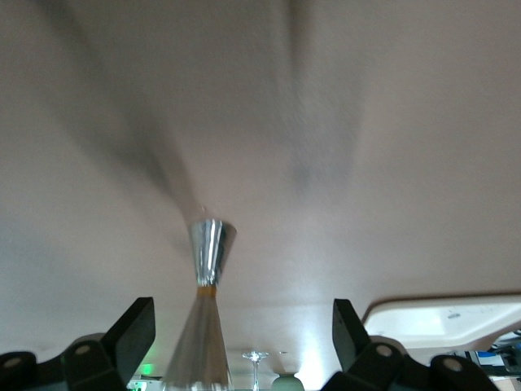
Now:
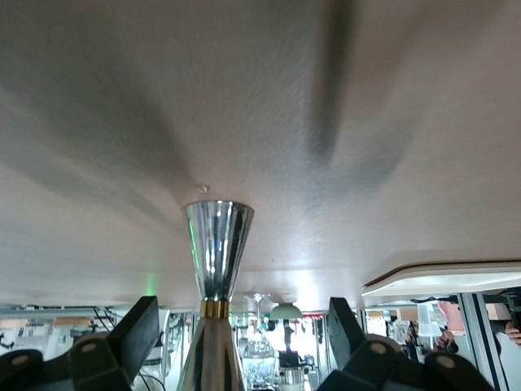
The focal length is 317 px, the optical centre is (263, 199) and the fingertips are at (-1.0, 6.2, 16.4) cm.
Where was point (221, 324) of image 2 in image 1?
[211, 301]
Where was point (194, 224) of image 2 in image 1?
[195, 237]
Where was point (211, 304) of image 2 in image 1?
[202, 290]
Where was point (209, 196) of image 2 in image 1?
[206, 216]
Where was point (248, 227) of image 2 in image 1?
[234, 242]
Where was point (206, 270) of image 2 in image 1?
[201, 266]
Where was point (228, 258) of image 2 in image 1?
[218, 259]
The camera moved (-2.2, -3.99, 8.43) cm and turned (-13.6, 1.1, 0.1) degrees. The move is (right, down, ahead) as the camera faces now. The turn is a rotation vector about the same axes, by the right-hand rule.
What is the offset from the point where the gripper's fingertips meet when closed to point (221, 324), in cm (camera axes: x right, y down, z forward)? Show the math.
Same point in image 1: (211, 301)
Lens distortion: small
With the camera's turn undone = (211, 301) rotated by (13.6, -1.1, -0.1) degrees = (207, 223)
Parallax in y = 223 - 324 = -101 px
Pixels from centre = 223 - 199 = 24 px
Depth = (focal length * move down - pixels from centre * move ahead) / parallax = (317 * (-3.99) - 24 * 8.43) / (-101) = (-1264.83 - 202.32) / (-101) = -1467.15 / (-101) = 14.5 cm
Right of the camera = (x - centre x) * depth / focal length = (221 - 263) * 14.5 / 317 = -1.9 cm
Down from the camera = (y - centre y) * depth / focal length = (324 - 199) * 14.5 / 317 = 5.7 cm
From the fingertips = (right, down, depth) - fingertips = (-1.9, 5.7, 14.5) - (-1.0, 6.2, 16.4) = (-0.9, -0.5, -1.9) cm
Between the fingers? yes
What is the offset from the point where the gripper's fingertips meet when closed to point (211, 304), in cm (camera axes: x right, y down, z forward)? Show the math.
Same point in image 1: (202, 290)
Lens distortion: small
With the camera's turn undone = (202, 290) rotated by (13.6, -1.1, -0.1) degrees = (198, 213)
Parallax in y = 213 - 304 = -91 px
Pixels from centre = 213 - 199 = 14 px
Depth = (focal length * move down - pixels from centre * move ahead) / parallax = (317 * (-3.99) - 14 * 8.43) / (-91) = (-1264.83 - 118.02) / (-91) = -1382.85 / (-91) = 15.2 cm
Right of the camera = (x - centre x) * depth / focal length = (211 - 263) * 15.2 / 317 = -2.5 cm
Down from the camera = (y - centre y) * depth / focal length = (304 - 199) * 15.2 / 317 = 5.0 cm
From the fingertips = (right, down, depth) - fingertips = (-2.5, 5.0, 15.2) - (-1.0, 6.2, 16.4) = (-1.5, -1.2, -1.2) cm
Between the fingers? maybe
